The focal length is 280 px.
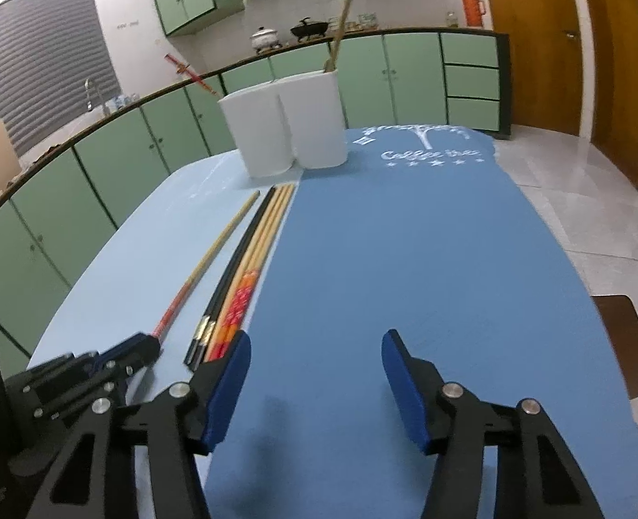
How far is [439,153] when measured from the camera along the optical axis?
1.063 ft

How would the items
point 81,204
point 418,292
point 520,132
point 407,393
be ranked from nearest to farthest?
point 407,393 → point 418,292 → point 81,204 → point 520,132

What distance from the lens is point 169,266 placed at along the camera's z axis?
263 mm

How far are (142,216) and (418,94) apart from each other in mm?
1825

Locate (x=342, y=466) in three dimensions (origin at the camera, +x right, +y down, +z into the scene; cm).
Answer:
(1.1, 9.8, 10.7)

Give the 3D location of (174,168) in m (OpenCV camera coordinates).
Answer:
(-0.931, -0.595, 1.583)

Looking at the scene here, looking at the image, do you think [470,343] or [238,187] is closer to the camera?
[470,343]

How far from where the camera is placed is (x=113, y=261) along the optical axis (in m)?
0.31

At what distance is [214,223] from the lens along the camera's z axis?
306 mm

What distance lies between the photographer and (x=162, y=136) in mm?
1443

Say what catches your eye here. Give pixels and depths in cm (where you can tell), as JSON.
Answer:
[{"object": "table cloth", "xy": [408, 265], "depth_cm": 19.5}, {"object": "brown chair seat", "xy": [624, 343]}]

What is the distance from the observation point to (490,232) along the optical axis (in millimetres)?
202

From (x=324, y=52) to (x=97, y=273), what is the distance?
1.92 metres

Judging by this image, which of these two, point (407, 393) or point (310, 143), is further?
point (310, 143)

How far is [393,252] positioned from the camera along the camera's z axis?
0.21 meters

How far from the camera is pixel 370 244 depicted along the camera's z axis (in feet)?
0.72

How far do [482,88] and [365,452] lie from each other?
2.02 m

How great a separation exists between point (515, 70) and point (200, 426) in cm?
269.3
